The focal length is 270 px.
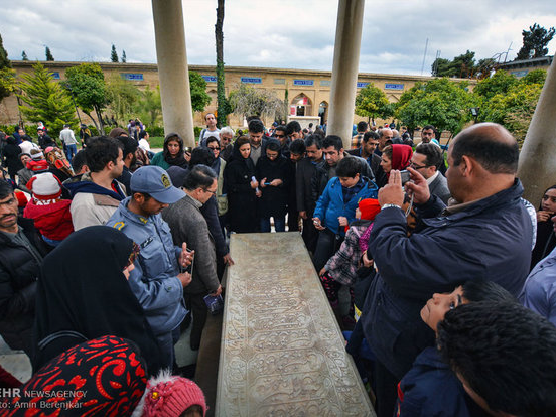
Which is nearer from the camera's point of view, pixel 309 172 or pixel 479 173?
pixel 479 173

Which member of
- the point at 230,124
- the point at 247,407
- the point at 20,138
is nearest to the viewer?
the point at 247,407

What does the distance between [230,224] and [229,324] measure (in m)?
2.29

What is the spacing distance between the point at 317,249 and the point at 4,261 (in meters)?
2.89

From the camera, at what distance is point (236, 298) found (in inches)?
111

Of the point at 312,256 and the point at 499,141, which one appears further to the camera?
the point at 312,256

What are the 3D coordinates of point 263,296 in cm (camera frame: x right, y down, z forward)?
(-15, 93, 288)

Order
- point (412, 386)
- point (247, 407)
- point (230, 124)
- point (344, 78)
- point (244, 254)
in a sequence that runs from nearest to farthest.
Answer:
point (412, 386) < point (247, 407) < point (244, 254) < point (344, 78) < point (230, 124)

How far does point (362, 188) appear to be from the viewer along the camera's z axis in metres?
3.09

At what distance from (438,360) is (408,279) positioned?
0.34 metres

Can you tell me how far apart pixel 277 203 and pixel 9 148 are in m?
8.53

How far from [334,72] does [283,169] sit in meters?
3.36

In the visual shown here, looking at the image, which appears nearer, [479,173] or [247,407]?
[479,173]

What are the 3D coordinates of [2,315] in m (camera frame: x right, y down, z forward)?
(-1.77, 0.69, 1.81)

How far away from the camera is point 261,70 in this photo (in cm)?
2924

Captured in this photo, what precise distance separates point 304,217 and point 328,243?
0.85 metres

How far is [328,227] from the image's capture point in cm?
337

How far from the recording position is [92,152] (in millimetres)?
2363

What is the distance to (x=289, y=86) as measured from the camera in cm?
3028

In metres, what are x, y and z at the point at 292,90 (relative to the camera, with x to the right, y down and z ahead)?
(1.69, -13.29, 30.49)

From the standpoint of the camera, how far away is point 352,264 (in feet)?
8.66

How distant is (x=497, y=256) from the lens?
3.82 feet

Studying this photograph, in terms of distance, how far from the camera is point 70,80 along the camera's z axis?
1877 centimetres
